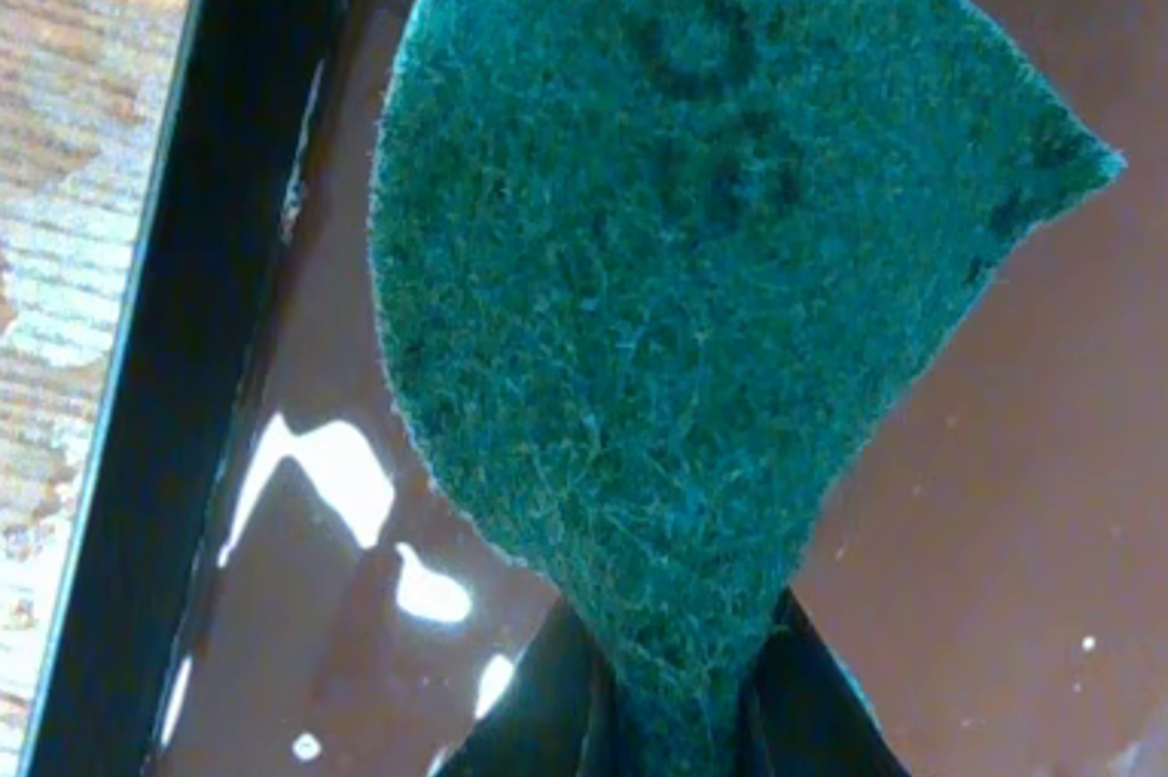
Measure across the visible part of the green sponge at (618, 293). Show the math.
Real size ≈ 4.3 cm
Endpoints: (380, 150), (860, 440)
Apparent size = √((860 − 380)² + (440 − 150)²) = 561 px
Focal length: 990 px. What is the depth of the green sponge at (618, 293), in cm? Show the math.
Depth = focal length × real size / apparent size = 990 × 4.3 / 561 = 7.6 cm
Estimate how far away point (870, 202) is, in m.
0.074
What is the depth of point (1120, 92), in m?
0.142
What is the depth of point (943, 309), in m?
0.076
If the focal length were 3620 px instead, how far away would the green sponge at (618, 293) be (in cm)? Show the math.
Depth = focal length × real size / apparent size = 3620 × 4.3 / 561 = 27.7 cm
